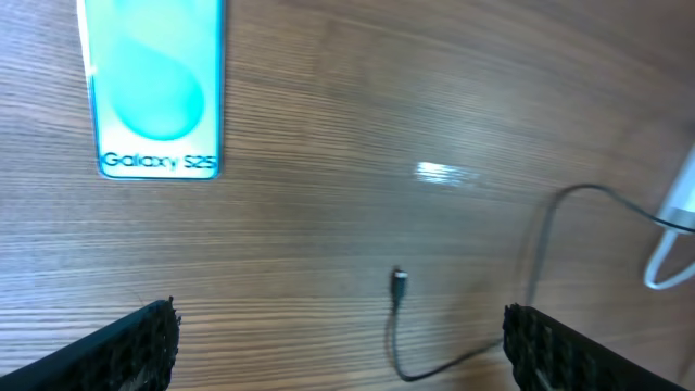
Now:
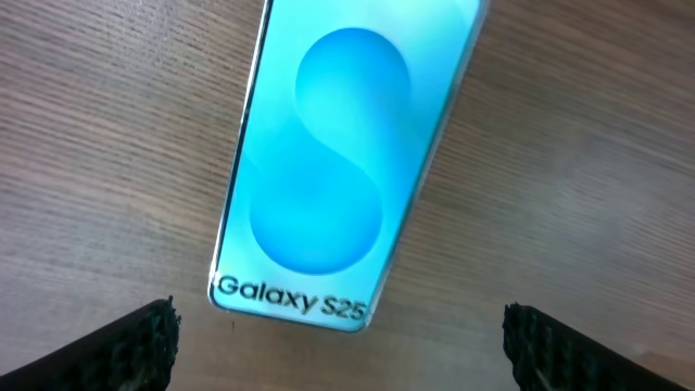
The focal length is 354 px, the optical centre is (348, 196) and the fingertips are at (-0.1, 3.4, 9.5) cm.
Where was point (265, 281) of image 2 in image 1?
[137, 152]
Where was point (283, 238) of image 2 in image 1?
[140, 118]
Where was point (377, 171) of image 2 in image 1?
[189, 61]
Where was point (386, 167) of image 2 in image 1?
[194, 58]
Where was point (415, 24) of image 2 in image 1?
out of view
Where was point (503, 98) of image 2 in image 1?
[262, 2]
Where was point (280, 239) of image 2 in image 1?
[139, 120]
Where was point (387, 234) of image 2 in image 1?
[211, 105]
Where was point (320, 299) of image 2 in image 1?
[180, 158]
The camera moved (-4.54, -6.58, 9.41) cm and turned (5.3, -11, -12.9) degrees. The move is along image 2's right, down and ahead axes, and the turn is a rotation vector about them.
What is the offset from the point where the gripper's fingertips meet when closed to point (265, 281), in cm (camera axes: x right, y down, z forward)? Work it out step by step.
Same point in image 1: (137, 152)
Lens distortion: small
Without the rotation = (137, 152) rotated by (-5.3, 11, 12.9) degrees = (232, 153)
Parallax in y = 153 - 281 = -128 px
Pixels from centre = 153 - 196 = -43 px
Depth = (focal length * move down - pixels from centre * move ahead) / parallax = (354 * (-6.58) - (-43) * 9.41) / (-128) = (-2329.32 - (-404.63)) / (-128) = -1924.69 / (-128) = 15.0 cm
Right of the camera = (x - centre x) * depth / focal length = (265 - 348) * 15.0 / 354 = -3.5 cm
Down from the camera = (y - centre y) * depth / focal length = (281 - 196) * 15.0 / 354 = 3.6 cm
Offset = (right, down, depth) - fingertips = (-3.5, 3.6, 15.0) - (-0.1, 3.4, 9.5) = (-3.4, 0.2, 5.5) cm
If I closed now, would that point be between the fingertips? no
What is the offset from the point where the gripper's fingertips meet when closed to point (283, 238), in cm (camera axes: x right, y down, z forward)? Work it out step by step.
Same point in image 1: (140, 118)
Lens distortion: small
Without the rotation = (140, 118) rotated by (-5.3, 11, 12.9) degrees = (242, 124)
Parallax in y = 124 - 238 = -114 px
Pixels from centre = 124 - 196 = -72 px
Depth = (focal length * move down - pixels from centre * move ahead) / parallax = (354 * (-6.58) - (-72) * 9.41) / (-114) = (-2329.32 - (-677.52)) / (-114) = -1651.8 / (-114) = 14.5 cm
Right of the camera = (x - centre x) * depth / focal length = (283 - 348) * 14.5 / 354 = -2.7 cm
Down from the camera = (y - centre y) * depth / focal length = (238 - 196) * 14.5 / 354 = 1.7 cm
Offset = (right, down, depth) - fingertips = (-2.7, 1.7, 14.5) - (-0.1, 3.4, 9.5) = (-2.6, -1.7, 5.0) cm
If I closed now, would that point be between the fingertips? no
